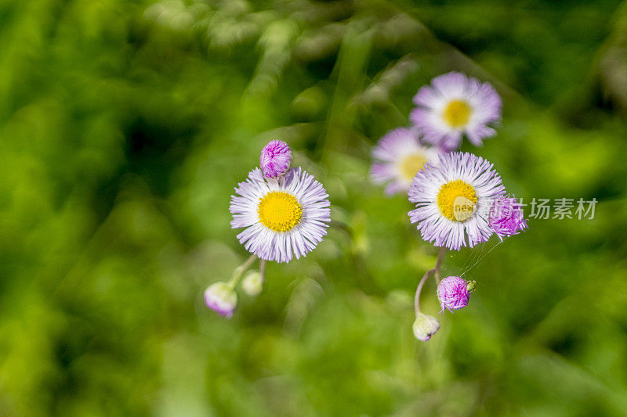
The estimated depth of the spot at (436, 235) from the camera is 13 centimeters.
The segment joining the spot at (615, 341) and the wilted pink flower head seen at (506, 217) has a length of 10 centimeters.
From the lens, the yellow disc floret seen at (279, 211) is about 14 centimeters away.
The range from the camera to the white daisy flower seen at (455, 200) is 14 centimeters.
